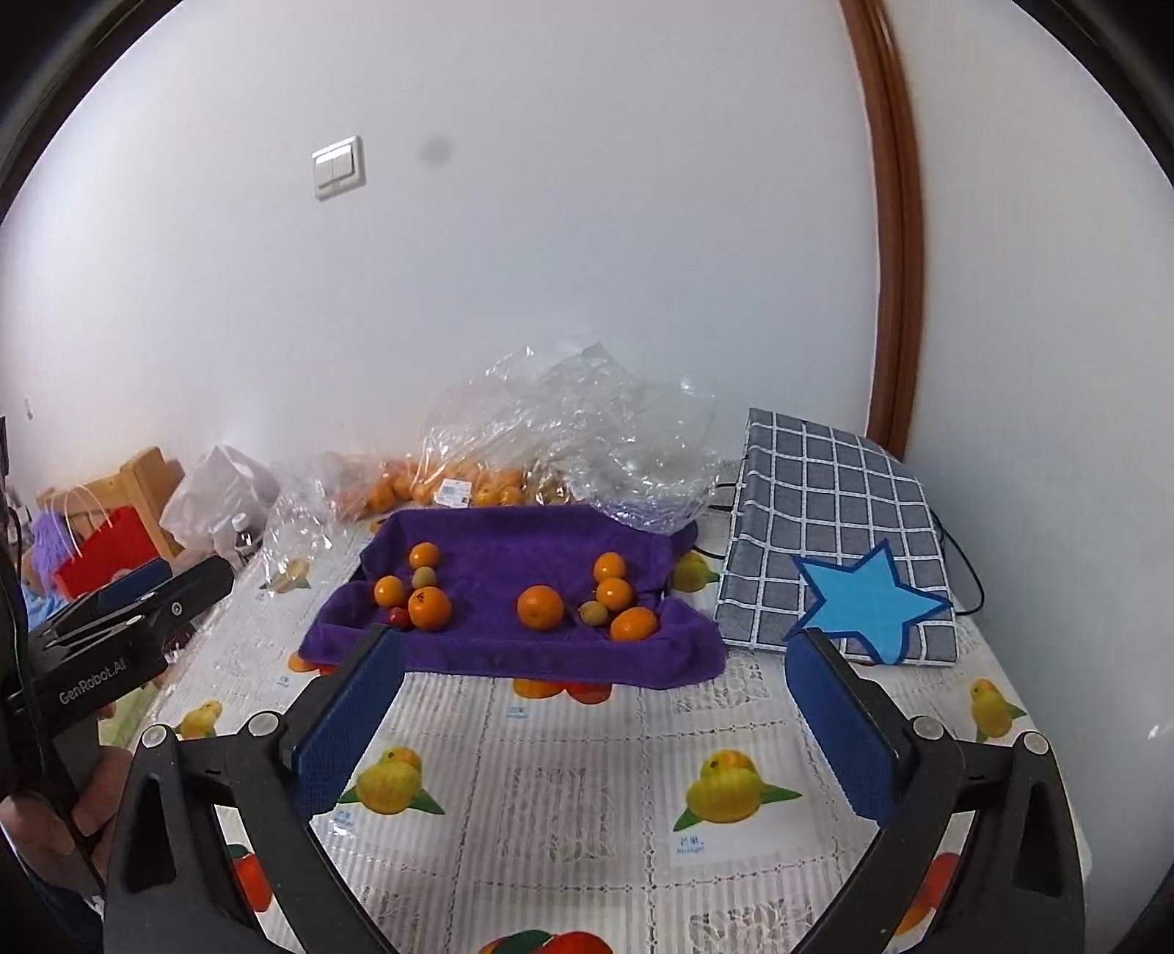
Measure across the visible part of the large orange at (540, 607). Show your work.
Physical span ≈ 4.2 cm
Opposite edges: (516, 607), (564, 607)
Span in the image = 564 - 516 = 48 px
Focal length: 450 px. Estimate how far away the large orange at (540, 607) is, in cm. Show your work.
Depth = focal length * physical span / span in the image = 450 * 4.2 / 48 = 39.4 cm
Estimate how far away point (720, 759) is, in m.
0.276
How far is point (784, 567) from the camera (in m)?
0.416
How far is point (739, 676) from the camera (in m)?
0.337
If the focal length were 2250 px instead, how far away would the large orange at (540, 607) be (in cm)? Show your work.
Depth = focal length * physical span / span in the image = 2250 * 4.2 / 48 = 196.9 cm
